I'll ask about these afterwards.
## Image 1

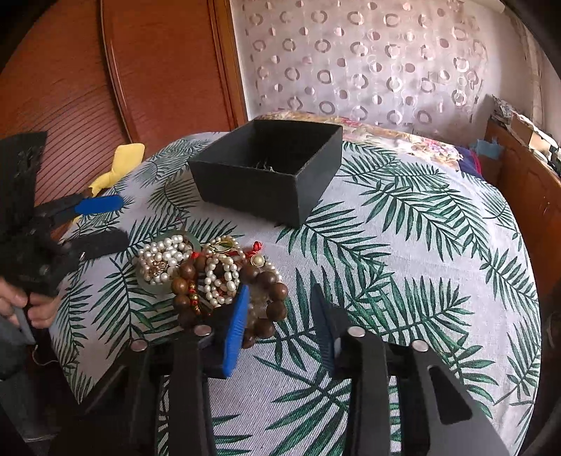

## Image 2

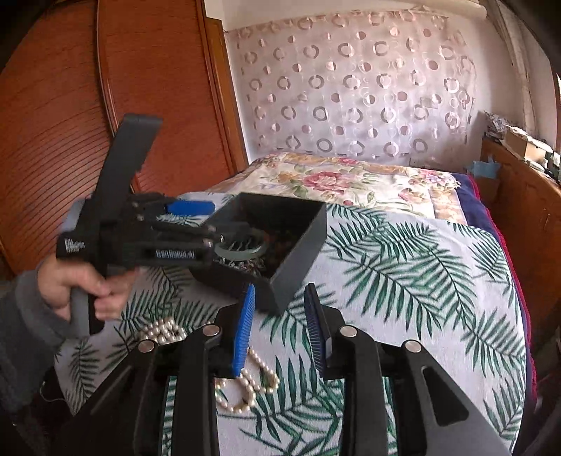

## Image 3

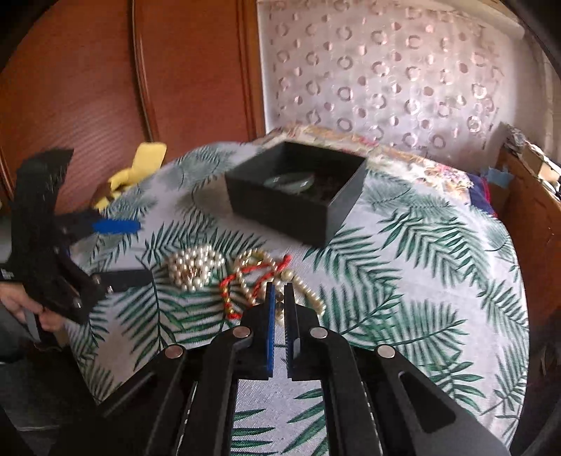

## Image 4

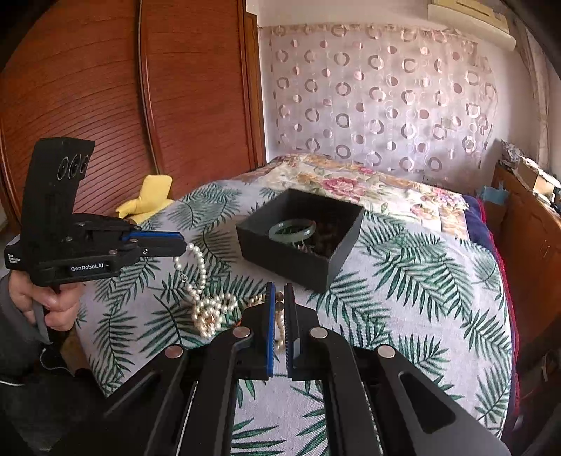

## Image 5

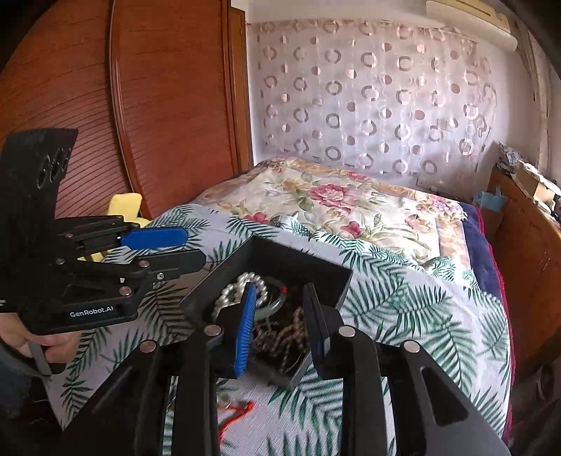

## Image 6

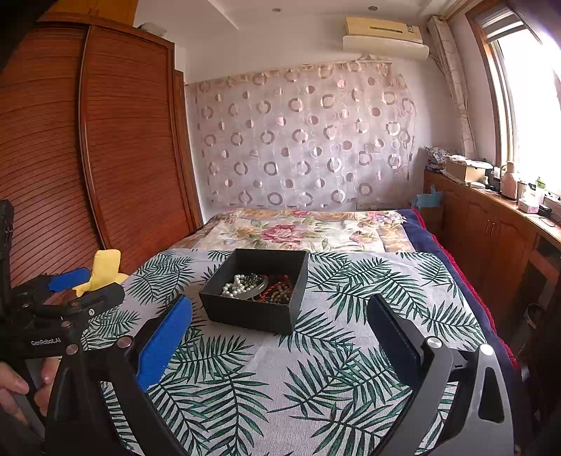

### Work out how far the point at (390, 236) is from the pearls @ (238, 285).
I'd say 1.000 m.

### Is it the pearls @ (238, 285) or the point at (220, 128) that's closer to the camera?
That would be the pearls @ (238, 285).

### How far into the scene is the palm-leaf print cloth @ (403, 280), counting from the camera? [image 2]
It's roughly 0.200 m from the lens.

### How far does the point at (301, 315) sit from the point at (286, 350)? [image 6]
Somewhere around 0.063 m.

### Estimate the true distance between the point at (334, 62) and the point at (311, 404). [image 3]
The distance is about 2.229 m.

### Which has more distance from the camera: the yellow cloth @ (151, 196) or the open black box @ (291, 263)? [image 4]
The yellow cloth is the more distant one.

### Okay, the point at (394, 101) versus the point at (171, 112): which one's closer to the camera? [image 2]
The point at (171, 112) is nearer the lens.

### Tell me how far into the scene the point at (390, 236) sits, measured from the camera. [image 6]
Its depth is about 1.068 m.

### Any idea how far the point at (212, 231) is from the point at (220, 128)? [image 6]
roughly 1.367 m

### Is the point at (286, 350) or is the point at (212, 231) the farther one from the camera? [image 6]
the point at (212, 231)

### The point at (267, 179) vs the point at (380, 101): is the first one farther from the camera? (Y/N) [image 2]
N

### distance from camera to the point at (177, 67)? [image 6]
1.651 m.

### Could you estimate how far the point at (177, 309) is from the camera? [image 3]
Around 0.171 m.

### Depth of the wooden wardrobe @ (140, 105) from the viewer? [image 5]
The depth is 0.641 m.

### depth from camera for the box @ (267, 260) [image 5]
Roughly 0.262 m from the viewpoint.

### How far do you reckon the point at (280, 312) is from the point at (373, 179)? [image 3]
Approximately 0.259 m.

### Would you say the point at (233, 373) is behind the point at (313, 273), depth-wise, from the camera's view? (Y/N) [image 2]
N

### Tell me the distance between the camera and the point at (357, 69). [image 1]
I'd say 1.378 m.

